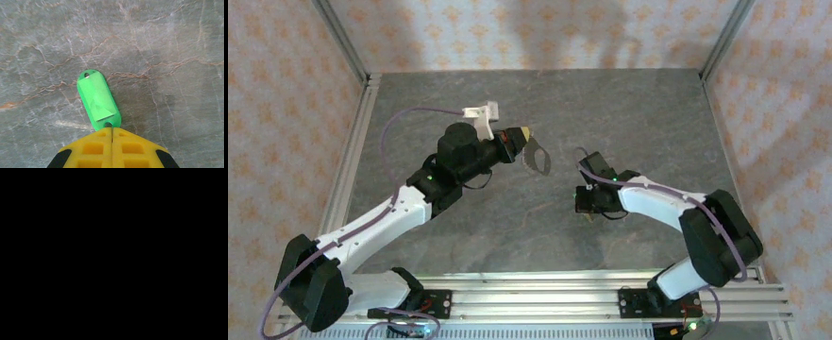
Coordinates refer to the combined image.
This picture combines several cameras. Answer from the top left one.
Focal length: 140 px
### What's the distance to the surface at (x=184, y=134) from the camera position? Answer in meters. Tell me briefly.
The surface at (x=184, y=134) sits 0.094 meters from the camera.

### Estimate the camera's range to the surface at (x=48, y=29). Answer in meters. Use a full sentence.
The estimated depth of the surface at (x=48, y=29) from the camera is 0.101 meters.

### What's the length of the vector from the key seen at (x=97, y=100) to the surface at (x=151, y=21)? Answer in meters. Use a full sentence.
The segment joining the key seen at (x=97, y=100) and the surface at (x=151, y=21) has a length of 0.064 meters.

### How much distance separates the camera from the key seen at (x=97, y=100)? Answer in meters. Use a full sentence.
Seen from the camera, the key seen at (x=97, y=100) lies at a depth of 0.099 meters.

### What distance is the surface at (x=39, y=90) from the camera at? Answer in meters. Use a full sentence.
The distance between the lens and the surface at (x=39, y=90) is 0.109 meters.

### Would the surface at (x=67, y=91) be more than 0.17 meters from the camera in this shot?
no

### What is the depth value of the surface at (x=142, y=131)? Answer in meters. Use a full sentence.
Seen from the camera, the surface at (x=142, y=131) lies at a depth of 0.099 meters.

